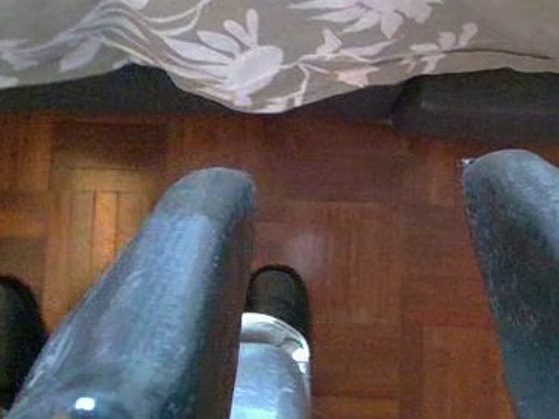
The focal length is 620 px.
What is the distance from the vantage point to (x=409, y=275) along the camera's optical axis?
2.294 feet

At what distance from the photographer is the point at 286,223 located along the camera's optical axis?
0.70 meters

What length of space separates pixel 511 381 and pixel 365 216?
2.015ft

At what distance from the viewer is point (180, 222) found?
0.08 m

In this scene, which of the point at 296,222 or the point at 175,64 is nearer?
the point at 175,64

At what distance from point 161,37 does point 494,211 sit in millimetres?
263

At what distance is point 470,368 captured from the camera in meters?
0.70

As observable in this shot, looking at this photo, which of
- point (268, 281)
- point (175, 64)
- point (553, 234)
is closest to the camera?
point (553, 234)

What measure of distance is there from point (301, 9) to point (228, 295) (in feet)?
0.80

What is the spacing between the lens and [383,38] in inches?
12.95

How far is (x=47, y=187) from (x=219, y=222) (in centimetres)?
68.7

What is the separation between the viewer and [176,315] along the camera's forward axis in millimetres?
64

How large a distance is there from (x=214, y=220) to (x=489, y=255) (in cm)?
4.4

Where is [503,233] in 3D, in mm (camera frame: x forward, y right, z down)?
(85, 32, 3)

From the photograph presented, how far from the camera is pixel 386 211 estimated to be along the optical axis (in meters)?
0.70

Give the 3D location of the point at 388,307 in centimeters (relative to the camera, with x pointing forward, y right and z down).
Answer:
(70.4, 12.4, 11.1)

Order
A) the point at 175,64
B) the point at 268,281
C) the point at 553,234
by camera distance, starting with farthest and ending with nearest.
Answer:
the point at 268,281 > the point at 175,64 > the point at 553,234

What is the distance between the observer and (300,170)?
2.292ft

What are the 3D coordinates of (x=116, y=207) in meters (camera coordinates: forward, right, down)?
(0.710, -0.180, -0.004)

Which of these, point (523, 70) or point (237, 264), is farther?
point (523, 70)

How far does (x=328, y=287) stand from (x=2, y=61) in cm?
45.4

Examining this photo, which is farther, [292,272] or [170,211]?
[292,272]

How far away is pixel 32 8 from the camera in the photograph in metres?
0.30
